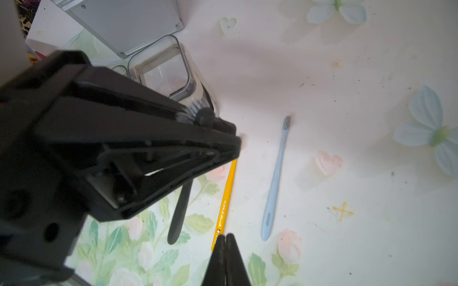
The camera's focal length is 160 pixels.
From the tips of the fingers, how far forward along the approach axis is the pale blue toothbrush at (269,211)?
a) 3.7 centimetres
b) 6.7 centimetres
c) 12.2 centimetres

c) 12.2 centimetres

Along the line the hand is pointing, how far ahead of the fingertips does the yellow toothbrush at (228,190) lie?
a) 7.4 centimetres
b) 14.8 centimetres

b) 14.8 centimetres

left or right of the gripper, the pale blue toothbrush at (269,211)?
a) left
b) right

b) right

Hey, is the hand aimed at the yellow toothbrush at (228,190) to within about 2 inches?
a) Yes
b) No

b) No

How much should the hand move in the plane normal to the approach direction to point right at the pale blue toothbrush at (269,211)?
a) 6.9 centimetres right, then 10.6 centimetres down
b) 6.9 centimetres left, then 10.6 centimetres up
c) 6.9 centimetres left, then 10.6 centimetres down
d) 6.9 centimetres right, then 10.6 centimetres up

a) 6.9 centimetres right, then 10.6 centimetres down

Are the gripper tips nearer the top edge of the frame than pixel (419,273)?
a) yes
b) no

a) yes

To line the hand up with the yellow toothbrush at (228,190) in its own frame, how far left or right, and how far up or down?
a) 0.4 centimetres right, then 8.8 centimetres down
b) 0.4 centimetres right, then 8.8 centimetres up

a) 0.4 centimetres right, then 8.8 centimetres down

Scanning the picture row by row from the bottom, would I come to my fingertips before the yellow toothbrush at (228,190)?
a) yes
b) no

a) yes

